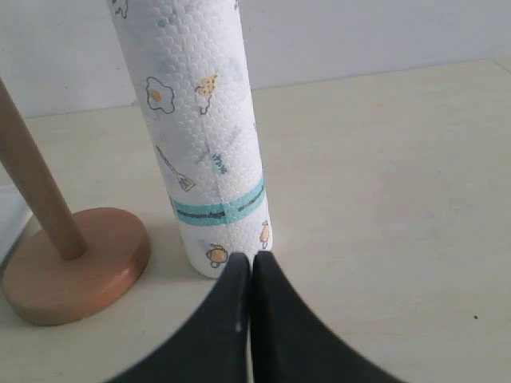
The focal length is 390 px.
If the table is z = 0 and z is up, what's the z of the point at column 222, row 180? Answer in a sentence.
Relative to the table, the height of the point at column 222, row 180 is 0.102 m.

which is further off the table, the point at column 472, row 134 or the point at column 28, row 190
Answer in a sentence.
The one that's higher is the point at column 28, row 190.

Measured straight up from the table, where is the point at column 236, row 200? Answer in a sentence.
The point at column 236, row 200 is 0.080 m above the table.

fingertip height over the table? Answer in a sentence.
The tool tip's height over the table is 0.172 m.

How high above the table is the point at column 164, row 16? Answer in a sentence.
Relative to the table, the height of the point at column 164, row 16 is 0.220 m.

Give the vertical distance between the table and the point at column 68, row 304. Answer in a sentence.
Relative to the table, the height of the point at column 68, row 304 is 0.019 m.

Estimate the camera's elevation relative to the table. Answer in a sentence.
The camera is 0.265 m above the table.

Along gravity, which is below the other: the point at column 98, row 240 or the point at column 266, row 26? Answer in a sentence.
Of the point at column 98, row 240 and the point at column 266, row 26, the point at column 98, row 240 is lower.

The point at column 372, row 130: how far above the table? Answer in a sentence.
Measured up from the table, the point at column 372, row 130 is at 0.000 m.

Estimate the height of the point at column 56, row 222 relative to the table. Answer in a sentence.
Relative to the table, the height of the point at column 56, row 222 is 0.068 m.

